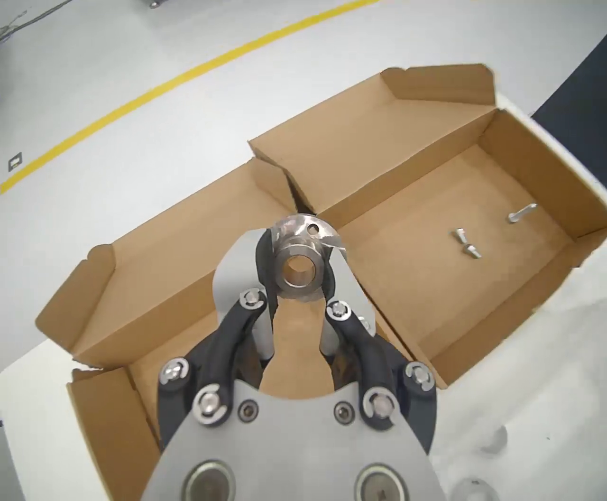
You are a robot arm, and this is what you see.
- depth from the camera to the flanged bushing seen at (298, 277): 5.2 in
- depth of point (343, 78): 54.7 in
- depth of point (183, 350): 11.5 in
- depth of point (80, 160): 51.9 in
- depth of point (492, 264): 11.5 in
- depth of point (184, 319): 11.2 in
